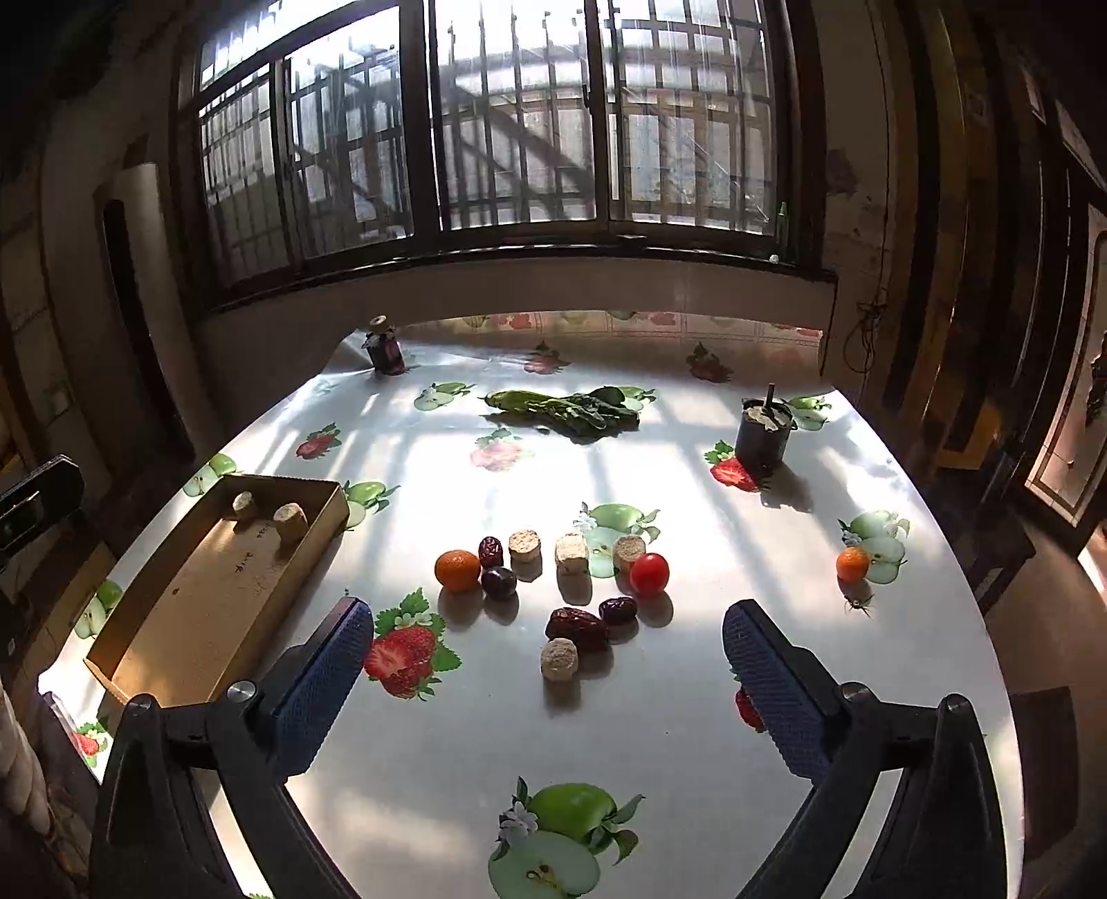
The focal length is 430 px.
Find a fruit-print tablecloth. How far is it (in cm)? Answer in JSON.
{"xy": [623, 727], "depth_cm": 22.8}
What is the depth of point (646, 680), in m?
0.253
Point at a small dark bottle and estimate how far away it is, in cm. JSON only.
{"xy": [385, 349], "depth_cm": 68.9}
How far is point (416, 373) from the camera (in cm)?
68.3
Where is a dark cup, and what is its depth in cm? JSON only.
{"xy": [762, 432], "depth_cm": 39.6}
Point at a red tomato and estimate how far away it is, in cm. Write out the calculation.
Pixel: (649, 572)
Edges: (649, 552), (649, 599)
Apparent size = 599 - 552 = 47 px
Physical size ≈ 3.5 cm
Depth = focal length * physical size / apparent size = 430 * 3.5 / 47 = 32.0 cm
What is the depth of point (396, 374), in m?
0.689
